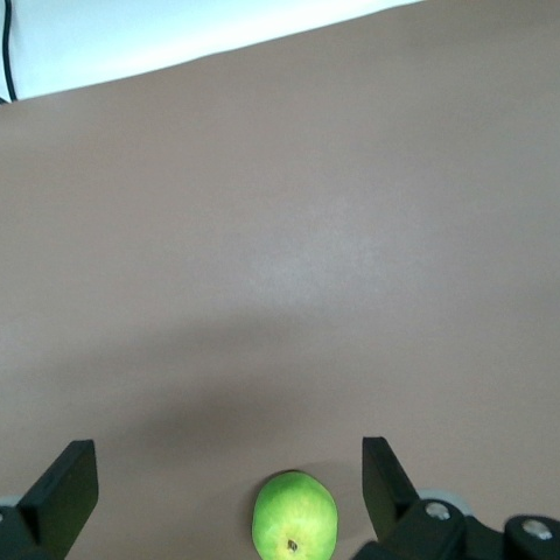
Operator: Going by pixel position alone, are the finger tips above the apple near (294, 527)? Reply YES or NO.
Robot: YES
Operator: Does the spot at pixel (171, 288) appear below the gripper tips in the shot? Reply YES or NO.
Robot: NO
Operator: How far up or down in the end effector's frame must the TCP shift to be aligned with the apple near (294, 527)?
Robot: down: 17.2 cm
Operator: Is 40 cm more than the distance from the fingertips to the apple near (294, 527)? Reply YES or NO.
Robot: YES
